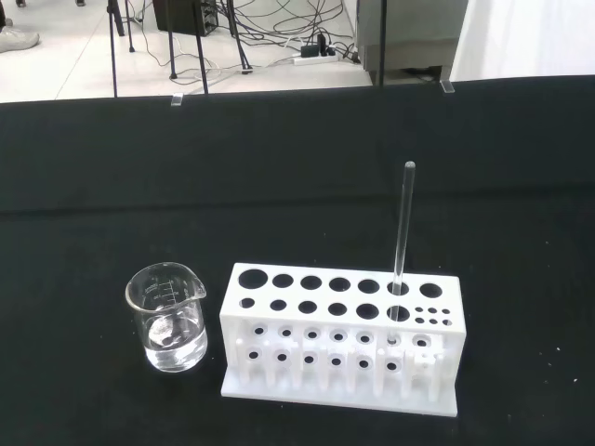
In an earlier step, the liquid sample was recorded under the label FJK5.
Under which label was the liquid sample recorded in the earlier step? The liquid sample was recorded under the label FJK5.
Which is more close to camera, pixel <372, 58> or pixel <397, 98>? pixel <397, 98>
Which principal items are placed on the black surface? Beaker, rack, glass rod
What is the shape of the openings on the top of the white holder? The openings on the top of the white holder are round.
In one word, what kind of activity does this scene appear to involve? Chemistry
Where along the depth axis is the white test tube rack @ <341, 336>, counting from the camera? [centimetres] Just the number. 53.4
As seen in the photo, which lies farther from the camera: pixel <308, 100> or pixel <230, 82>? pixel <230, 82>
